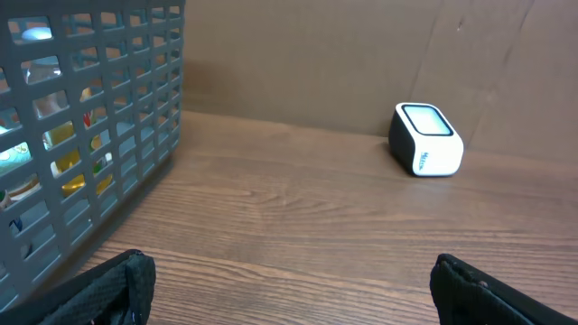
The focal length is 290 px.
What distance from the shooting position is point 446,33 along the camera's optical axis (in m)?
0.514

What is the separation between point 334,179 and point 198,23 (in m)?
0.396

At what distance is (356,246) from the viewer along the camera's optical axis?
0.337 m

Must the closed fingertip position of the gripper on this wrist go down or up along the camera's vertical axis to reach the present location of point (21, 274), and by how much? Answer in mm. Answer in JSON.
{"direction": "down", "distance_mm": 40}

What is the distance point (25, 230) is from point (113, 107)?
11.2cm

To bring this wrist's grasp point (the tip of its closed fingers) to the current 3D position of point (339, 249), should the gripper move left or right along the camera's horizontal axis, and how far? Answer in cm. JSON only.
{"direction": "right", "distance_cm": 5.6}

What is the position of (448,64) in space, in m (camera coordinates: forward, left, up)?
(0.538, -0.292, 0.183)

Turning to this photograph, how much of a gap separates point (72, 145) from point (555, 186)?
68.4cm

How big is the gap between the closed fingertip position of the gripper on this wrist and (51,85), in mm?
194

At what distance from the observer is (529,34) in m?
0.499

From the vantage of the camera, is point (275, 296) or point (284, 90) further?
point (284, 90)

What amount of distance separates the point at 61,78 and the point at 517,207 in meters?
0.561

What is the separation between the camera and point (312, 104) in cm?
60.9

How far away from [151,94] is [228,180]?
0.161 m

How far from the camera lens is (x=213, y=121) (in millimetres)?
602

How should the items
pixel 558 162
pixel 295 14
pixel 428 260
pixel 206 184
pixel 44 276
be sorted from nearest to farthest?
pixel 44 276 < pixel 428 260 < pixel 206 184 < pixel 295 14 < pixel 558 162

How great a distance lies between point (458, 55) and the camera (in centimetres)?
52.9

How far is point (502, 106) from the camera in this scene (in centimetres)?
56.4

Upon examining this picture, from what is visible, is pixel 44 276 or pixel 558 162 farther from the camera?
pixel 558 162

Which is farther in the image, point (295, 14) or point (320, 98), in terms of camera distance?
point (320, 98)

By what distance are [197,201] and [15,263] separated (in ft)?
0.651

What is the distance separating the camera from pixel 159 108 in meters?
0.341

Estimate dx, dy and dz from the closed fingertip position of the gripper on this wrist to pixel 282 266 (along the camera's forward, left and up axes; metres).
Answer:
(0.206, 0.007, -0.072)

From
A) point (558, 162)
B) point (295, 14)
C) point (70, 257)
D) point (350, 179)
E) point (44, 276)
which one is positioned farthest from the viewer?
point (558, 162)

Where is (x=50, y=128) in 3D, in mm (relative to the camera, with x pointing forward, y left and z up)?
(190, 157, 23)

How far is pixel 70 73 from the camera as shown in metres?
0.197

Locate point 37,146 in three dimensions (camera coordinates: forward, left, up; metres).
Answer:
(0.185, 0.161, 0.011)
